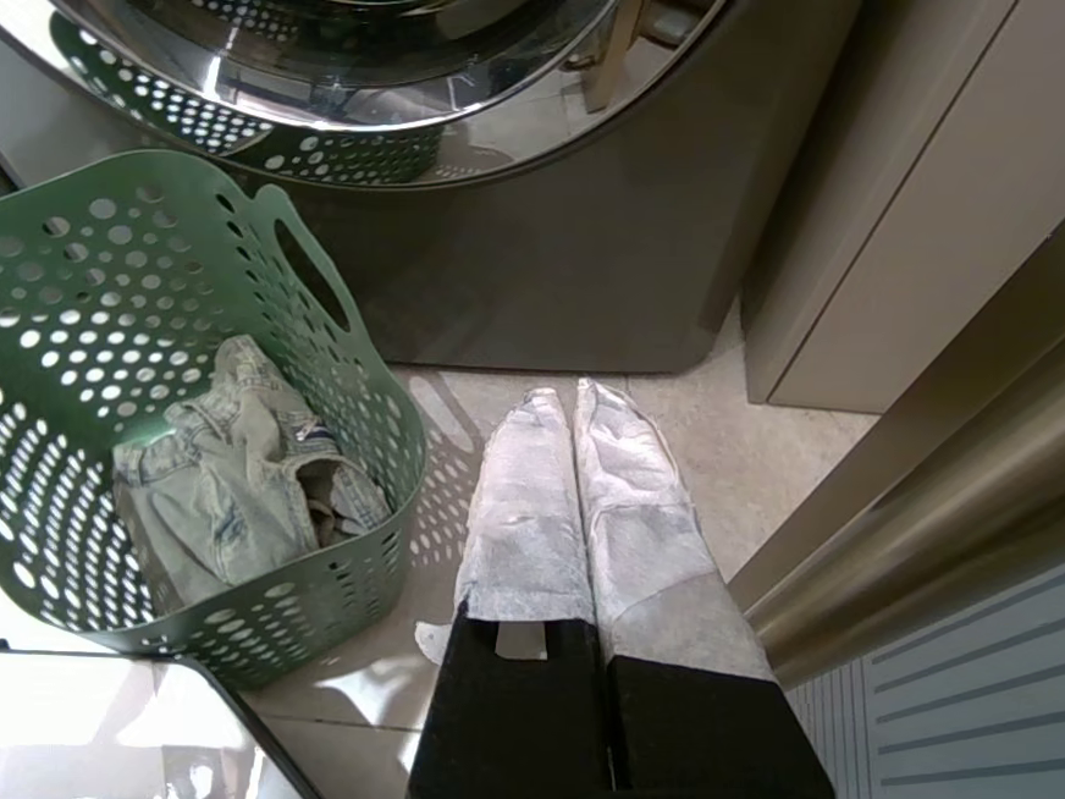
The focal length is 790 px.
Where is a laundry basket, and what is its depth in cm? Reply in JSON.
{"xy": [25, 281], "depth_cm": 65.9}
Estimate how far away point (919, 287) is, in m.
0.669
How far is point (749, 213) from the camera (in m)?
0.653
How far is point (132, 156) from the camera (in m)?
0.606
